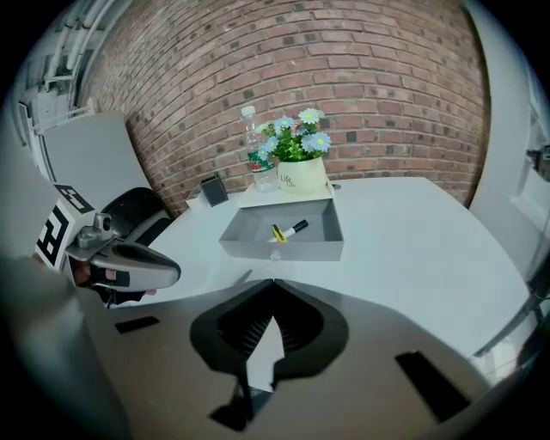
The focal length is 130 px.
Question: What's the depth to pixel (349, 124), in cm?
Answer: Around 39.3 cm.

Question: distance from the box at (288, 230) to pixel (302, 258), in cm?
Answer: Around 7.5 cm.

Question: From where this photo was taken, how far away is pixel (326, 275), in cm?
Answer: Around 20.7 cm.

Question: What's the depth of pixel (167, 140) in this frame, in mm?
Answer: Around 522 mm.

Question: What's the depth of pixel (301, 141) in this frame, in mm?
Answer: Around 242 mm.

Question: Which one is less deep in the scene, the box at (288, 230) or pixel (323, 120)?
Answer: The box at (288, 230).

